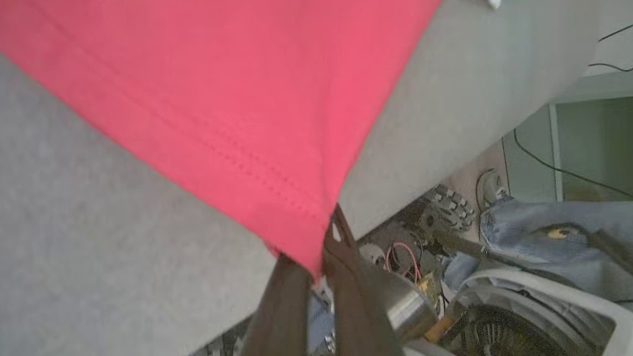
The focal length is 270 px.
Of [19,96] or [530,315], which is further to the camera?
[530,315]

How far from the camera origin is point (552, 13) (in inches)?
13.43

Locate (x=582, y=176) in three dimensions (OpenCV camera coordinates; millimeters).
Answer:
(871, -4, 840)

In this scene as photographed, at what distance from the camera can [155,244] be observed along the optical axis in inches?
5.90

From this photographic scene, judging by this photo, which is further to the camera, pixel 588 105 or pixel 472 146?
pixel 588 105

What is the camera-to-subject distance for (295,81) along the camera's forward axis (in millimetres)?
155

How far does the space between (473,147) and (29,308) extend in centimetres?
39.0

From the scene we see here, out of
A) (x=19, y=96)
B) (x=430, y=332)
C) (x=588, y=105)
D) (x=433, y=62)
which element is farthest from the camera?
(x=588, y=105)

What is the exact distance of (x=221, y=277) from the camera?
17.8 centimetres

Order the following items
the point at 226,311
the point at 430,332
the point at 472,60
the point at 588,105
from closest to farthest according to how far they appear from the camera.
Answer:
the point at 226,311 < the point at 472,60 < the point at 430,332 < the point at 588,105

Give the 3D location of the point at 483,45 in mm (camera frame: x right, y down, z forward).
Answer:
(167, -133, 265)

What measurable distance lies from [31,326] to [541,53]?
54.6 cm

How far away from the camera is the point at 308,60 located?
0.158 m

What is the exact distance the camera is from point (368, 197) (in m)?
0.234

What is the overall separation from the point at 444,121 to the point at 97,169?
0.887ft

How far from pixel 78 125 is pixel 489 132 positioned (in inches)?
14.83

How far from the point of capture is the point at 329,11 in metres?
0.162

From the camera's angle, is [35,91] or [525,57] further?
[525,57]

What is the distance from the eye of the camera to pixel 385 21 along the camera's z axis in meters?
0.179

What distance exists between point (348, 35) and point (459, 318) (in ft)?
1.154

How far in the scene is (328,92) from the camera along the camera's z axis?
0.167 metres

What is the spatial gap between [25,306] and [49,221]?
4.6 cm

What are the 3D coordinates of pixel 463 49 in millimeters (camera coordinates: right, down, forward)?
(138, -120, 249)
